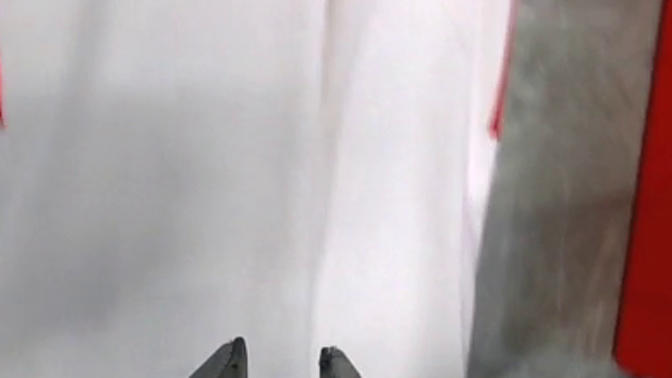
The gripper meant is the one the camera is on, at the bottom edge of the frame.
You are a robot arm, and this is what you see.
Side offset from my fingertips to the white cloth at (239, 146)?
2.0 cm to the left.
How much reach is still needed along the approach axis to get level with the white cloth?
10.9 cm.
